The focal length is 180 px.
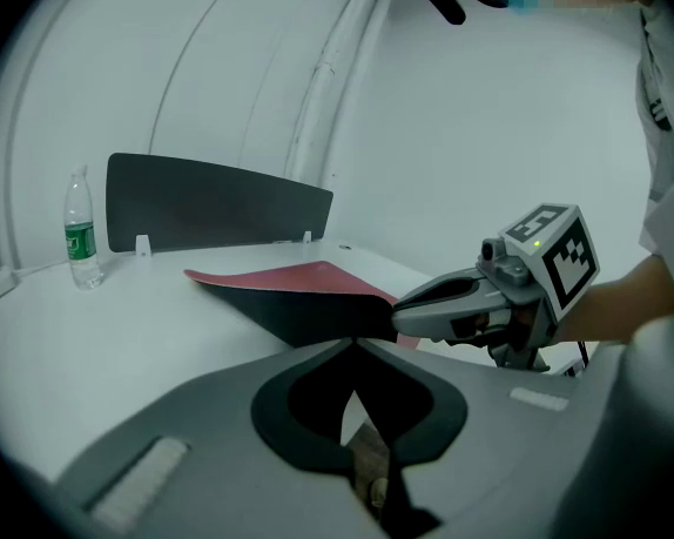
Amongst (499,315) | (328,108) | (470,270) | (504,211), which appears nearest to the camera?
(499,315)

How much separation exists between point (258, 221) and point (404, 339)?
567 millimetres

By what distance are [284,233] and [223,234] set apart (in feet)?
0.782

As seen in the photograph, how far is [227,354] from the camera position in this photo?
215 mm

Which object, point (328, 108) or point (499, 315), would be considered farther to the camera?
point (328, 108)

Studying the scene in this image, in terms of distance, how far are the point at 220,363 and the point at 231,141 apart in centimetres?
65.3

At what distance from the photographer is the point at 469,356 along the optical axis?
0.308 metres

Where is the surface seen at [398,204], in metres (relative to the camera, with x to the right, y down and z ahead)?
(0.308, -0.324, 0.818)

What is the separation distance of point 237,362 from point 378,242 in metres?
0.835

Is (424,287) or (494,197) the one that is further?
(494,197)

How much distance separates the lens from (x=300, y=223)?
723 mm

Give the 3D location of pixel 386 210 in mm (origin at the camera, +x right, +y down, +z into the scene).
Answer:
(256, -303, 857)

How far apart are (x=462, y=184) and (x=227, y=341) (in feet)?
3.121

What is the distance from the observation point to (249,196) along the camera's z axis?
50.8cm

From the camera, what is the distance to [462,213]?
0.656 meters

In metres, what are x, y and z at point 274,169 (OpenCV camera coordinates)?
(-0.264, -0.406, 0.646)

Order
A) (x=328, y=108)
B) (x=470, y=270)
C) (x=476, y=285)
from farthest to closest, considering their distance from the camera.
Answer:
(x=328, y=108)
(x=470, y=270)
(x=476, y=285)

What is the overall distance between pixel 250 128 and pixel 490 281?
778mm

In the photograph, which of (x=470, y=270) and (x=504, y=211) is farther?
(x=504, y=211)

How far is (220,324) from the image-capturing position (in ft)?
0.844

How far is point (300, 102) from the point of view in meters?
0.559

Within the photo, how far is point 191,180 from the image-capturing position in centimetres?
35.9

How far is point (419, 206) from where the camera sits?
2.493 ft
